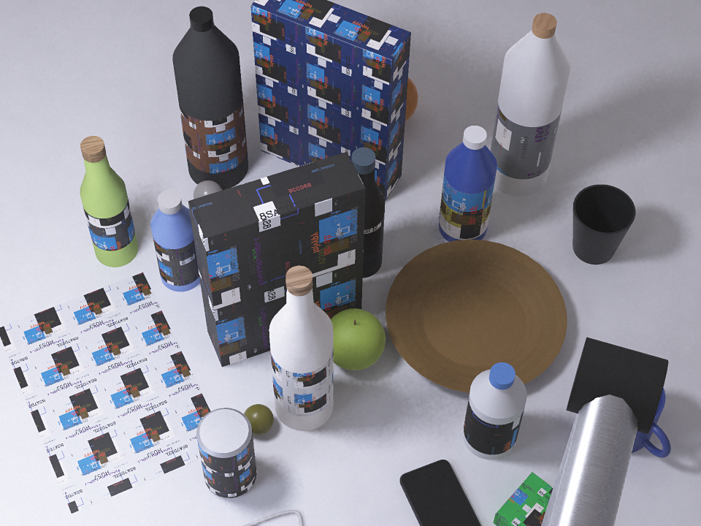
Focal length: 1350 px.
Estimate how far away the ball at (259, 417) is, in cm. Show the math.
Actual span ≈ 3.8 cm
Edge pixels: (254, 405), (266, 432)
Span in the image = √((266 − 254)² + (432 − 405)²) = 30 px
Distance = focal length × actual span / span in the image = 1350 × 3.8 / 30 = 171.0 cm
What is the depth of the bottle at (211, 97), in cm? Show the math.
Actual span ≈ 8.5 cm
Edge pixels: (179, 102), (242, 93)
Span in the image = √((242 − 179)² + (102 − 93)²) = 64 px
Distance = focal length × actual span / span in the image = 1350 × 8.5 / 64 = 179.3 cm
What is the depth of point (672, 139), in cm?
200.9
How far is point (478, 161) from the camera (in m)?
1.764
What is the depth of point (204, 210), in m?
1.562
